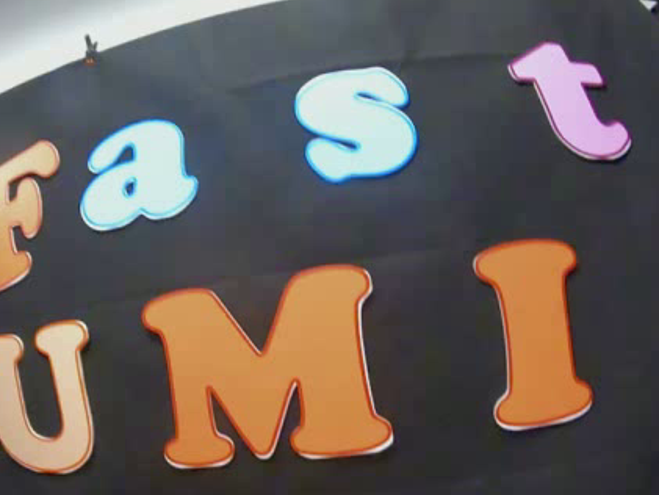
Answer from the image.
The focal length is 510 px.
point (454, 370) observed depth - 77.3 centimeters.
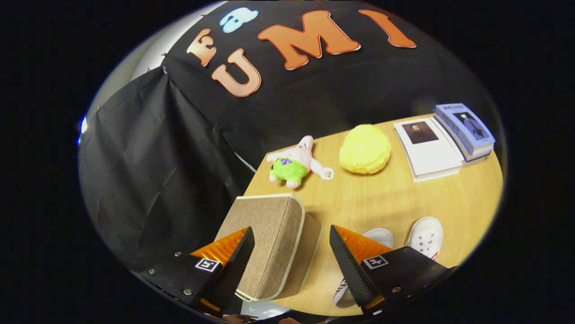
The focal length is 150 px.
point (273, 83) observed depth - 63.9 centimeters.
